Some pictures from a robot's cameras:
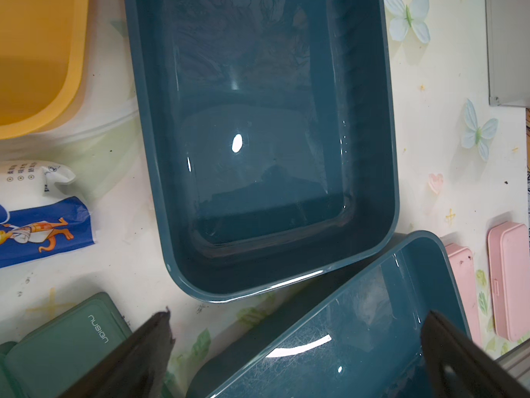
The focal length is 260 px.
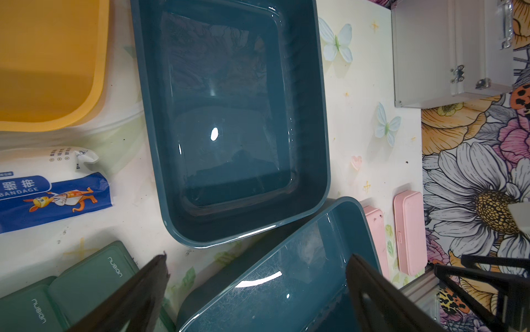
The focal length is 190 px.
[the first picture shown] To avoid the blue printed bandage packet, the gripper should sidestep right.
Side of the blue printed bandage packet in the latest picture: left.
